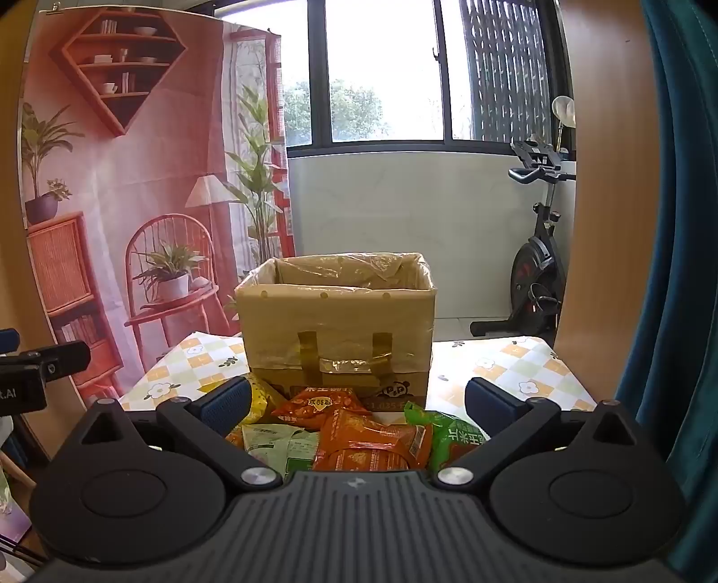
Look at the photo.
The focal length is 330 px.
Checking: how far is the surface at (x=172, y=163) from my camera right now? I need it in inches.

That's 40.8 in.

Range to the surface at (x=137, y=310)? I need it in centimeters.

102.4 cm, roughly.

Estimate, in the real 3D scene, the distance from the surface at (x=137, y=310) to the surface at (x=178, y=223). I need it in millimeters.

My estimate is 365 mm.

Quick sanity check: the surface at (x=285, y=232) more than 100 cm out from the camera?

Yes

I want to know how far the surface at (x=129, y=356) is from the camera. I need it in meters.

1.001 m.

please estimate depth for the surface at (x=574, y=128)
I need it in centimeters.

It's roughly 146.1 cm from the lens.

